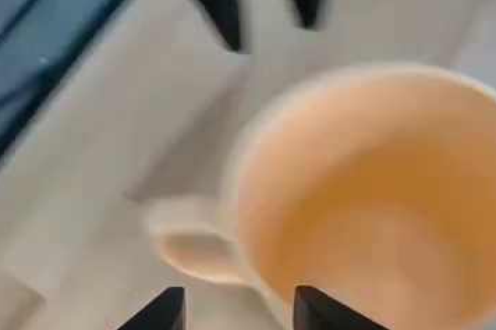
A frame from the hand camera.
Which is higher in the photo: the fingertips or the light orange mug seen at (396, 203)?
In the photo, the light orange mug seen at (396, 203) appears higher than the fingertips.
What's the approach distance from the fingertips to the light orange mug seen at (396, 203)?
7.6 centimeters more.
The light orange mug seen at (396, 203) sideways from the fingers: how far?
6.7 centimeters right, roughly.
